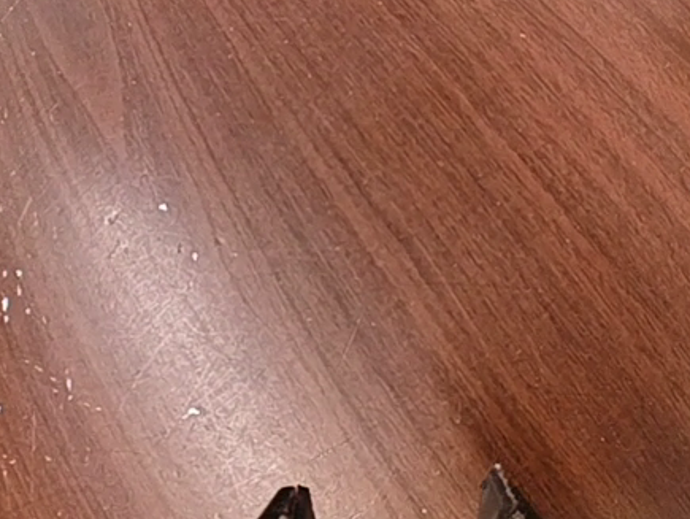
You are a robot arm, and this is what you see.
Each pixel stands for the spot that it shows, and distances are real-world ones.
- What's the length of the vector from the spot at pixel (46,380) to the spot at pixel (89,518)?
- Around 0.054 meters
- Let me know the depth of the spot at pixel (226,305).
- Around 0.160 meters
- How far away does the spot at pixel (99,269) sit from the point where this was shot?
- Around 0.177 meters
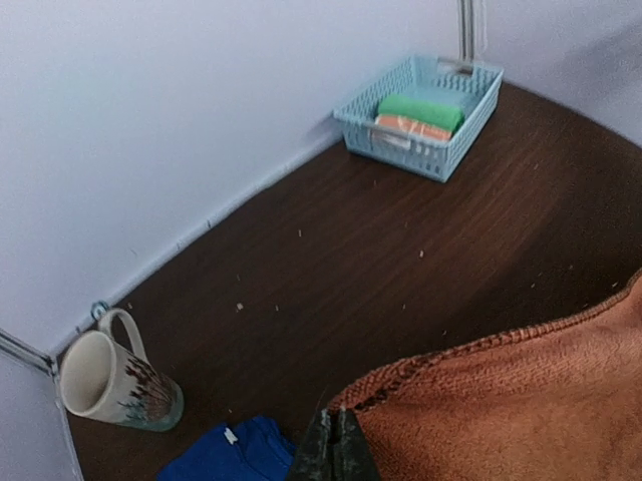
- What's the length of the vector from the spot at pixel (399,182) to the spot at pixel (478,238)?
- Around 0.157 meters
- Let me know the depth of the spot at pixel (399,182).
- Around 0.513 meters
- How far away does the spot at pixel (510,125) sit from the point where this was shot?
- Around 0.546 meters
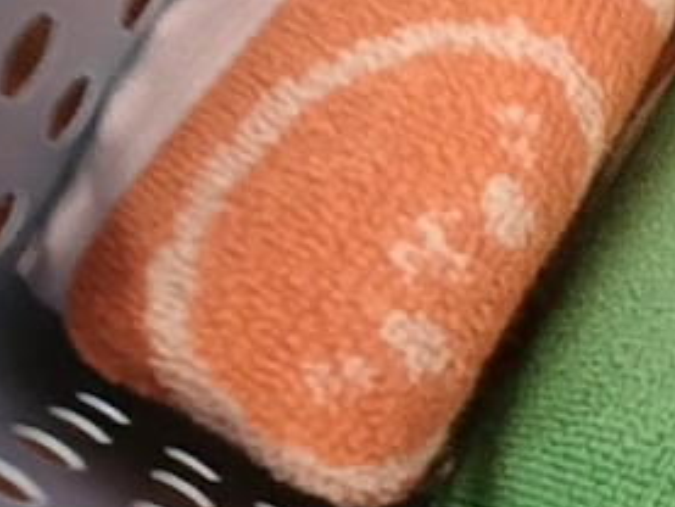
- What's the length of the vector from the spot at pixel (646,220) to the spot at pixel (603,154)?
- Around 0.009 meters
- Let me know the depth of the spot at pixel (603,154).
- Around 0.084 meters
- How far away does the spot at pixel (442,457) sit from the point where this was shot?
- Around 0.083 meters
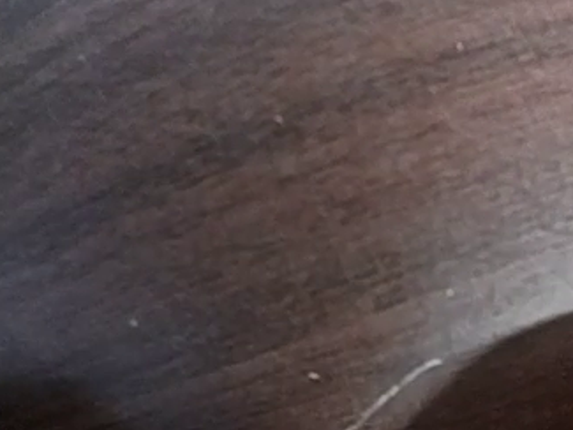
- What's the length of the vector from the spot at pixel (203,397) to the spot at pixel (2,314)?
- Around 0.042 meters
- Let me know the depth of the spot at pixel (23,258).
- Around 0.102 meters
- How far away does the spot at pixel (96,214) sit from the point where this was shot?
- Around 0.100 meters
